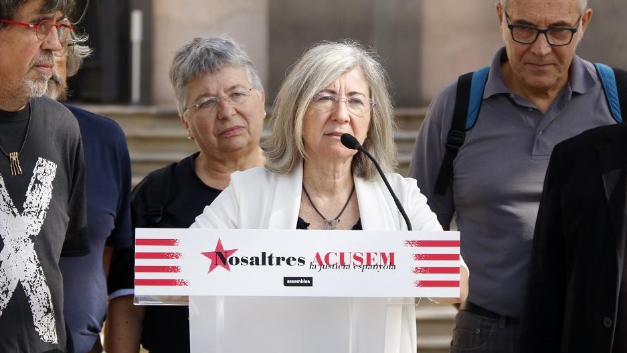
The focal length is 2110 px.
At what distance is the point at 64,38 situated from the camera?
6.45m

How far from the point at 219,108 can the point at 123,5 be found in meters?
10.1

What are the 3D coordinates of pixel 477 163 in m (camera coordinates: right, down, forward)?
(0.59, -0.05, 7.56)

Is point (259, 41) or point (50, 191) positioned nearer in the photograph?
point (50, 191)

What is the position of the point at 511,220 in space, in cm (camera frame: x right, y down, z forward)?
(69, 15, 736)

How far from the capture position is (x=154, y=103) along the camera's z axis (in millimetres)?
15872

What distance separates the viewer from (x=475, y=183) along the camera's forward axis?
7.49 metres

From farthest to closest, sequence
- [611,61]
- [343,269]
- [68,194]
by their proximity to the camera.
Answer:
1. [611,61]
2. [68,194]
3. [343,269]

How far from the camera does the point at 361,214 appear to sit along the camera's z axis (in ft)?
20.1

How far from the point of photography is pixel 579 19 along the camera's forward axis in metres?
7.60

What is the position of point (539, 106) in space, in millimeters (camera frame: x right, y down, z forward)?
(823, -256, 7686)

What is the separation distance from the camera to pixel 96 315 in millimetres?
6927

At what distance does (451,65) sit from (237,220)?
380 inches

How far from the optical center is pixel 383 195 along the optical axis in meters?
6.24

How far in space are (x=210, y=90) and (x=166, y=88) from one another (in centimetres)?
807

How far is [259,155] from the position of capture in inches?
312

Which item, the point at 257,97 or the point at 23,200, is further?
the point at 257,97

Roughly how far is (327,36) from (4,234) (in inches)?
422

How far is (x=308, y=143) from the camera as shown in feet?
20.4

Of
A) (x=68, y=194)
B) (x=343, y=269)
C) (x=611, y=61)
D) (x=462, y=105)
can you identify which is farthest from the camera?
(x=611, y=61)

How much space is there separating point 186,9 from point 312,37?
124 centimetres

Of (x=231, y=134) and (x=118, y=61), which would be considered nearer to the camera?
(x=231, y=134)

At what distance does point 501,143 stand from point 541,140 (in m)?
0.16
